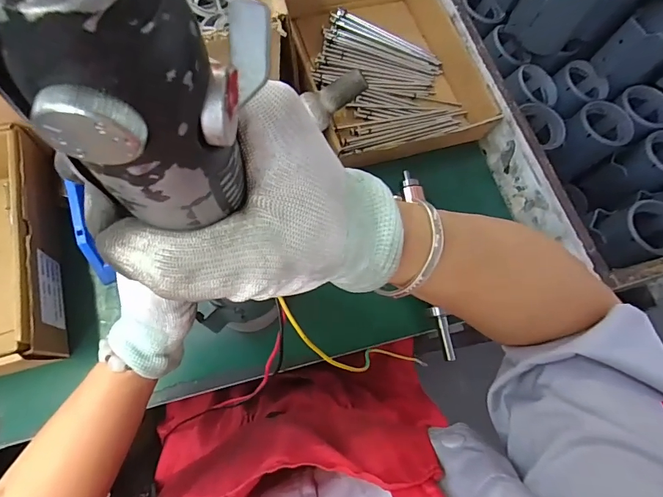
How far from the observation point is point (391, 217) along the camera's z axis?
17.1 cm

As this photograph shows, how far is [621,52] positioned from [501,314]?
60.1 centimetres

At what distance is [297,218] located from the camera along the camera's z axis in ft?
0.446

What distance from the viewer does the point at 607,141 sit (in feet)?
2.137

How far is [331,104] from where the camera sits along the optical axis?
0.479 m

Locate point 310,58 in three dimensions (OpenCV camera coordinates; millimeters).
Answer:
(-35, -298, 611)

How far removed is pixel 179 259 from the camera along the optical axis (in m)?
0.118

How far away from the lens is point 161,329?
0.260 metres

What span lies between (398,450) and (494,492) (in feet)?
0.218

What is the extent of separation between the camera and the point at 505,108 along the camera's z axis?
560mm

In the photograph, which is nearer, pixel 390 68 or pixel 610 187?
pixel 390 68

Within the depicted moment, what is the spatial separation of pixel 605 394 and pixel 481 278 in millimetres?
84

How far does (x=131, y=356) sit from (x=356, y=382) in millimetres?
362

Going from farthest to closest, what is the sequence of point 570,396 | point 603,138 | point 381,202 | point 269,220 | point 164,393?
point 603,138, point 164,393, point 570,396, point 381,202, point 269,220

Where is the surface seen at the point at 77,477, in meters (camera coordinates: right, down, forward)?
(-0.174, 0.156, 0.267)

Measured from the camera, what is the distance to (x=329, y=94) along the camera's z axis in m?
0.475

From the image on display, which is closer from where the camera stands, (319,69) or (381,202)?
(381,202)

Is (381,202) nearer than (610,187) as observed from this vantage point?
Yes

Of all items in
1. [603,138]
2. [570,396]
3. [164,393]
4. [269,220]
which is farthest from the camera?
[603,138]

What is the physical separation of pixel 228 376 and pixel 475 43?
1.854 feet

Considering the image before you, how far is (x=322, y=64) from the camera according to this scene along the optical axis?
0.603 meters

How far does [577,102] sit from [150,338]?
69.9 centimetres

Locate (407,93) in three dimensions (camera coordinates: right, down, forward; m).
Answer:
(0.113, -0.238, 0.609)
